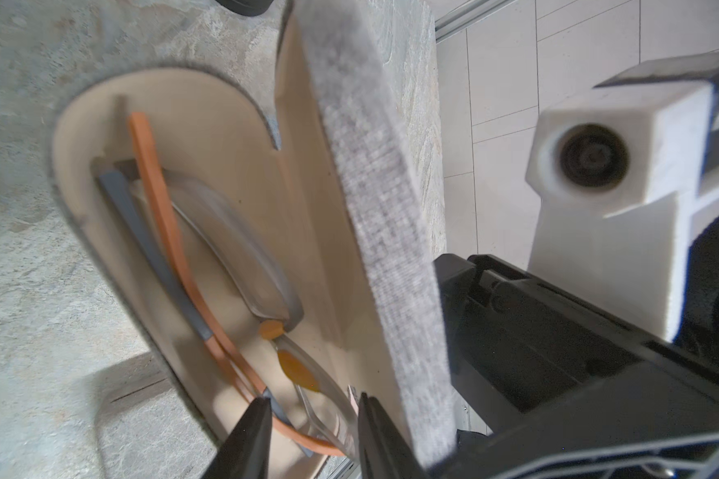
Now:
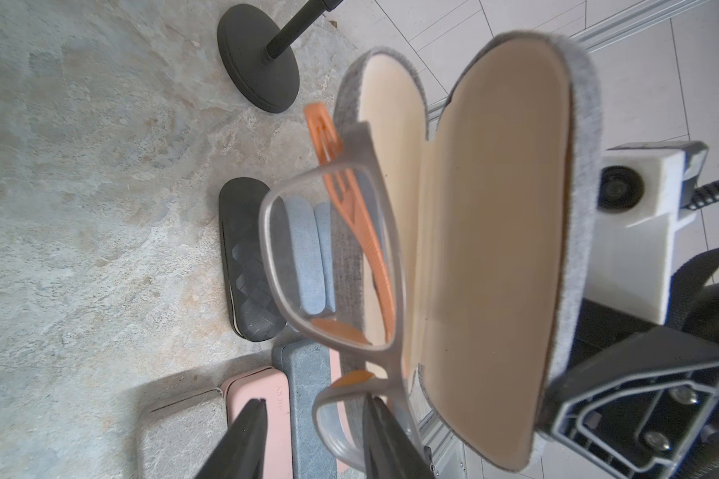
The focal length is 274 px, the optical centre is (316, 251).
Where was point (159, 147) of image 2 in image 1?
[82, 63]
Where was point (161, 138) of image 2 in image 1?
[83, 48]
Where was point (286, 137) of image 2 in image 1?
[267, 52]
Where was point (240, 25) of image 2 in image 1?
out of view
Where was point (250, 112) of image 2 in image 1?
[213, 14]
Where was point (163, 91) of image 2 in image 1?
out of view
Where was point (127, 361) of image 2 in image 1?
[76, 345]
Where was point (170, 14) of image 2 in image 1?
out of view
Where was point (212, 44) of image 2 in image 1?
out of view
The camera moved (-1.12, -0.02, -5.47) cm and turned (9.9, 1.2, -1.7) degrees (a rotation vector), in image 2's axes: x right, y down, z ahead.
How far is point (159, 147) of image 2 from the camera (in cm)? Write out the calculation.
Match in image 1: (82, 63)
Lens distortion: small, but non-square pixels can throw off triangulation
Estimated depth ≈ 24.8 cm
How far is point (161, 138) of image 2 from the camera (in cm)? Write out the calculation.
Match in image 1: (83, 48)
Lens distortion: small, but non-square pixels can throw off triangulation
Estimated depth ≈ 25.0 cm
